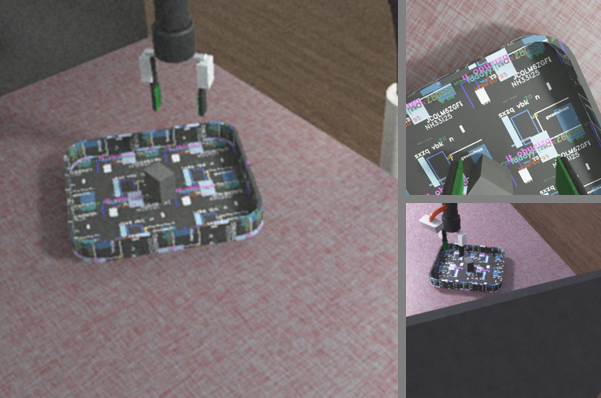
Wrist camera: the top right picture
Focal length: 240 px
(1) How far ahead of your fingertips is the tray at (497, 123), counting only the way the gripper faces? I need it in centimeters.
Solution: 11.0 centimeters
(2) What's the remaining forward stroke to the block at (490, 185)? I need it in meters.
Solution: 0.065 meters
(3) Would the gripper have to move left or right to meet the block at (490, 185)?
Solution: left
